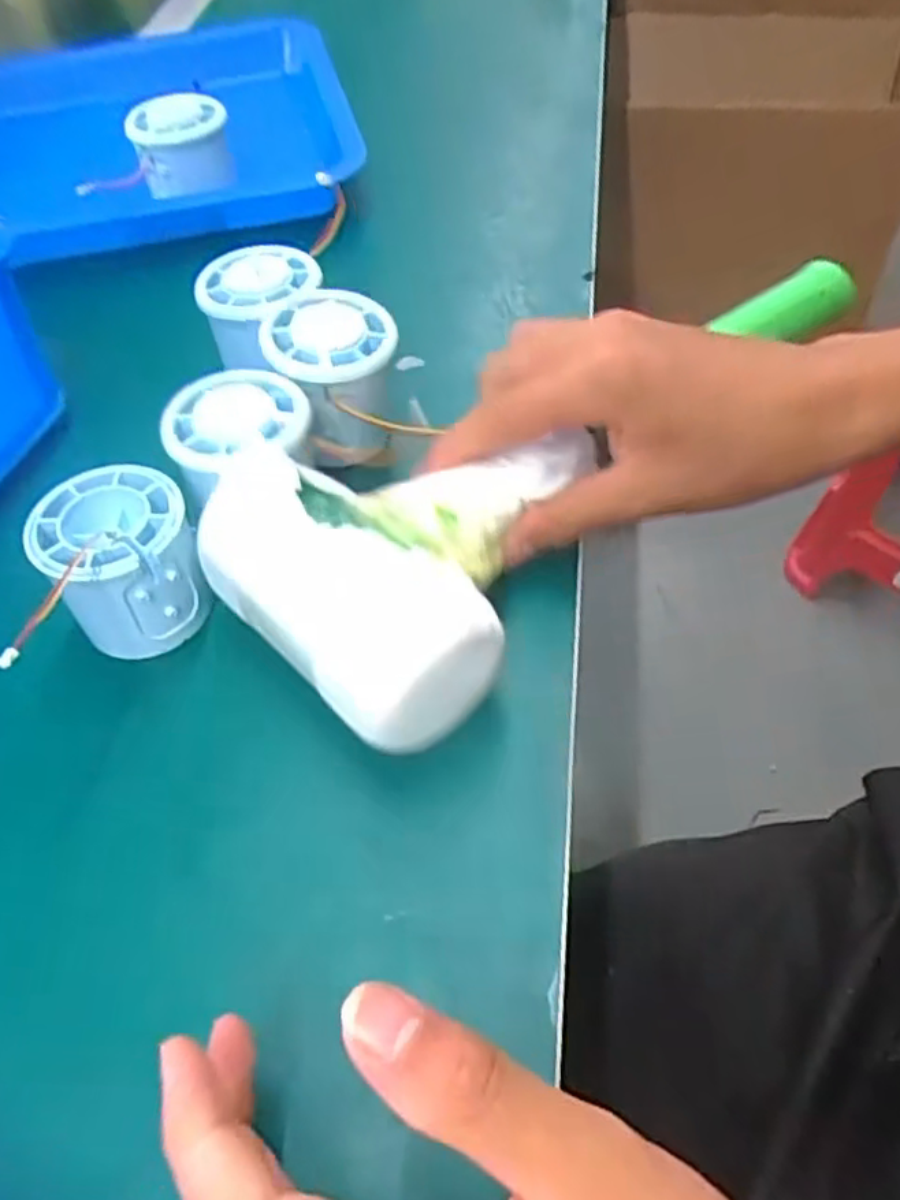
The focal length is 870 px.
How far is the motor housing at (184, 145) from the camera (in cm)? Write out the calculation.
Endpoints: (124, 134), (226, 134)
Actual size ~ 5.9 cm
Apparent size = 226 - 124 = 102 px
Distance from the camera = focal length * actual size / apparent size = 870 * 5.9 / 102 = 50.3 cm
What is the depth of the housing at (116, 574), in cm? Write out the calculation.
Endpoints: (68, 479), (190, 639)
Actual size ~ 7.6 cm
Apparent size = sqrt((190 - 68)**2 + (639 - 479)**2) = 201 px
Distance from the camera = focal length * actual size / apparent size = 870 * 7.6 / 201 = 32.9 cm
